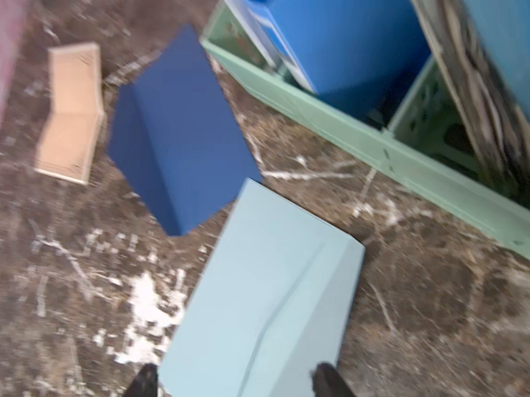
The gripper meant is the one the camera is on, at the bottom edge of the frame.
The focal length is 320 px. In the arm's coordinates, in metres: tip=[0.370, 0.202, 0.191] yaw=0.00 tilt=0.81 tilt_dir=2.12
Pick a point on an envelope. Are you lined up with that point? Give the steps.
Envelope: at (264, 322)
Going straight down, the gripper lands at: (347, 315)
Gap right in the picture ≈ -0.074 m
Gap up in the picture ≈ -0.010 m
Picture right, in the arm's axes = (cos(yaw), sin(yaw)) = (cos(0.00), sin(0.00)) = (1.000, 0.000)
Picture up, in the arm's axes = (-sin(yaw), cos(yaw)) = (0.000, 1.000)
Move = gap right × picture right + gap up × picture up = -0.074 × (1.000, 0.000) + (-0.010) × (0.000, 1.000) = (-0.074, -0.010) m
Target = tip + move = (0.370, 0.202) + (-0.074, -0.010) = (0.296, 0.192) m
Distance to move = √((-0.074)² + (-0.010)²) = 0.075 m
Lined up (within 0.02 m)? 0.075 ≥ 0.02, so no
